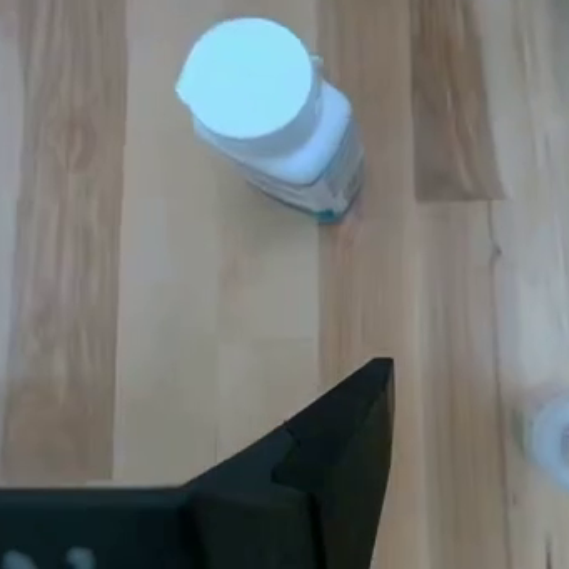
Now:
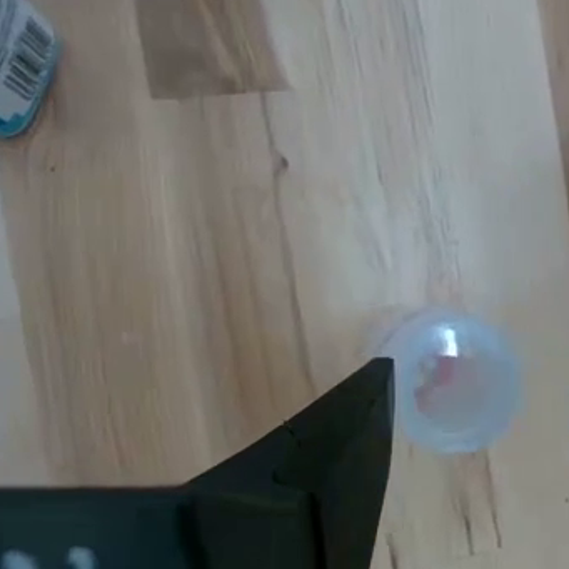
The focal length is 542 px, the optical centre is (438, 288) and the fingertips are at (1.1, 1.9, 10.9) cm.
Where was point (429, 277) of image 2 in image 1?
out of view
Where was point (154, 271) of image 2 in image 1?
[404, 318]
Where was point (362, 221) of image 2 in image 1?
[550, 298]
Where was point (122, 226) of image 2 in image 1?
[387, 285]
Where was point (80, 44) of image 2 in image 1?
[376, 165]
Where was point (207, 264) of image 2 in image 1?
[439, 317]
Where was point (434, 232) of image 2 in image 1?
out of view
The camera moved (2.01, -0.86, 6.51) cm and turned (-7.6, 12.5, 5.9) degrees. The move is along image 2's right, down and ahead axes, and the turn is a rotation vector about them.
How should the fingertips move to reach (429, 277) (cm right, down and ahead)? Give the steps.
Same point in image 1: out of view, so can't triangulate
Depth by eye ≈ 18.3 cm
Right of the camera = (x - centre x) * depth / focal length = (429 - 438) * 18.3 / 542 = -0.3 cm
Down from the camera = (y - centre y) * depth / focal length = (277 - 288) * 18.3 / 542 = -0.4 cm
From the fingertips = (right, down, depth) - fingertips = (-0.3, -0.4, 18.3) - (1.1, 1.9, 10.9) = (-1.4, -2.3, 7.4) cm
Between the fingers? no
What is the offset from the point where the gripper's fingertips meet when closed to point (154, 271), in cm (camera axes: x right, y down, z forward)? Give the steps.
Same point in image 1: (404, 318)
Lens distortion: small
Corrected for the turn = (404, 318) rotated by (7.6, -12.5, -5.9) degrees = (281, 255)
Parallax in x = 281 - 154 = 127 px
Pixels from centre = 281 - 438 = -157 px
Depth = (focal length * move right - pixels from centre * move ahead) / parallax = (542 * 2.01 - (-157) * 6.51) / 127 = (1089.42 - (-1022.07)) / 127 = 2111.49 / 127 = 16.6 cm
Right of the camera = (x - centre x) * depth / focal length = (154 - 438) * 16.6 / 542 = -8.7 cm
Down from the camera = (y - centre y) * depth / focal length = (271 - 288) * 16.6 / 542 = -0.5 cm
From the fingertips = (right, down, depth) - fingertips = (-8.7, -0.5, 16.6) - (1.1, 1.9, 10.9) = (-9.8, -2.4, 5.7) cm
Between the fingers? no
